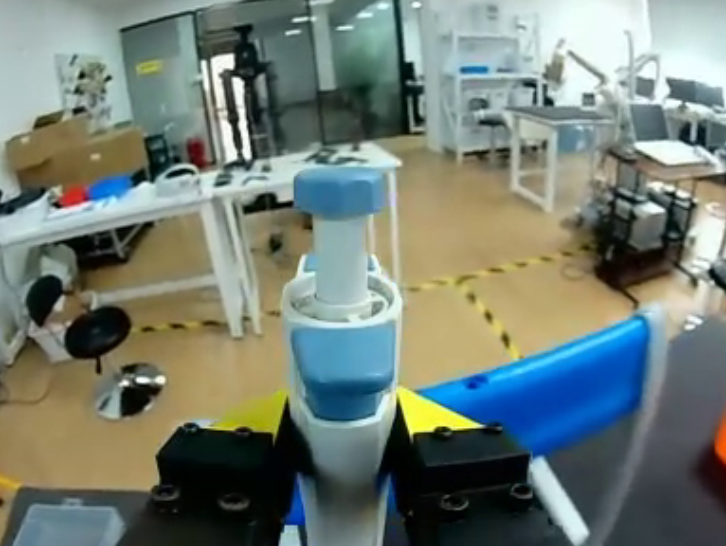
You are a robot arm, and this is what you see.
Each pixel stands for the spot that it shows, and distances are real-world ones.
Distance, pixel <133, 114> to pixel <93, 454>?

approx 508.2 cm

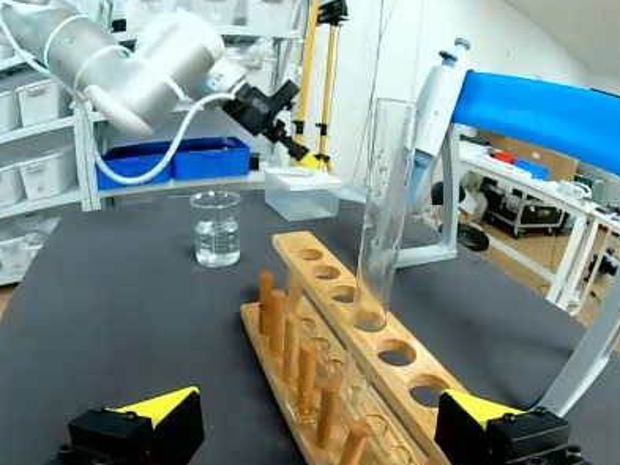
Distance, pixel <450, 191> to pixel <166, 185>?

approx 154.9 cm

